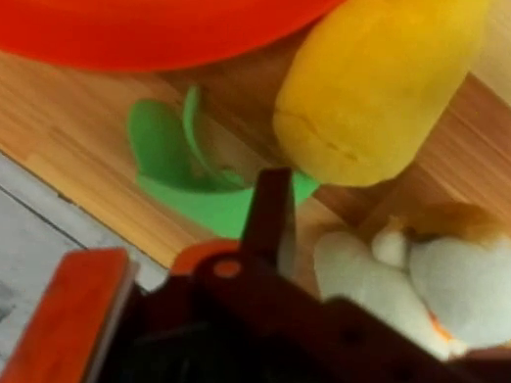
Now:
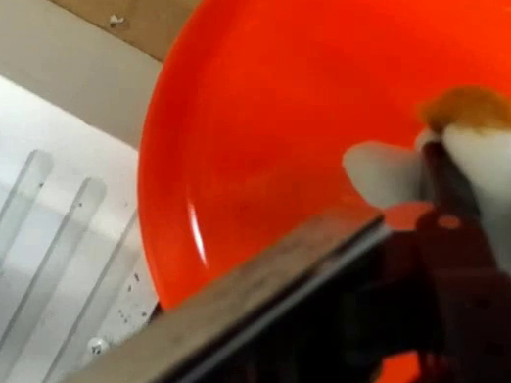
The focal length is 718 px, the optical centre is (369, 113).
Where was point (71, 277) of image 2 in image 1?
out of view
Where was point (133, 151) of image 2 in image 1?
out of view
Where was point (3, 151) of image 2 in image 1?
out of view
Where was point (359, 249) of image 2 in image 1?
on the gripper
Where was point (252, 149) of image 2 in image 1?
out of view
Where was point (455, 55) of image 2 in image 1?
out of view
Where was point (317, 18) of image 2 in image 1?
out of view
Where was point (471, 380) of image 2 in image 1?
on the gripper
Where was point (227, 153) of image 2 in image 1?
out of view
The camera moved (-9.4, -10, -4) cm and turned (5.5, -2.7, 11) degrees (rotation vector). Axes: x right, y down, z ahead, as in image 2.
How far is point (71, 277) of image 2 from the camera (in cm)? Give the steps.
In image 1: out of view, so can't triangulate
Depth ≈ 23.6 cm
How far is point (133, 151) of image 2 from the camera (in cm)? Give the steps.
In image 1: out of view, so can't triangulate
Depth ≈ 22.7 cm
